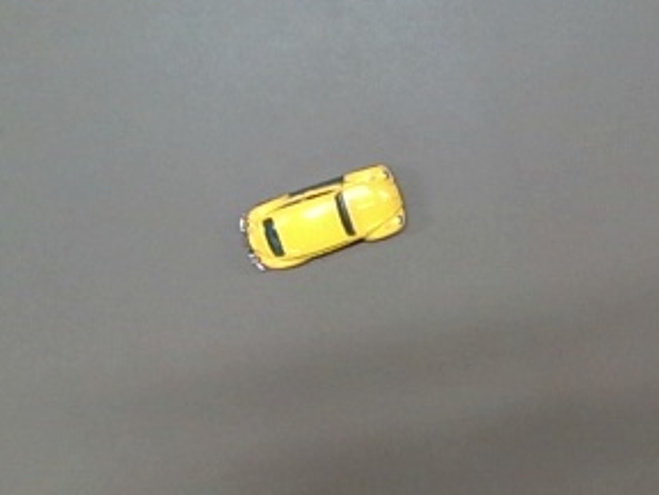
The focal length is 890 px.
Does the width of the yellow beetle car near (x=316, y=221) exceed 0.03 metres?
Yes
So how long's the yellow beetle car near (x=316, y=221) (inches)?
Roughly 4.2 inches.
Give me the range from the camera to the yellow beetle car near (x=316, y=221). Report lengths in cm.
That's 58.2 centimetres.
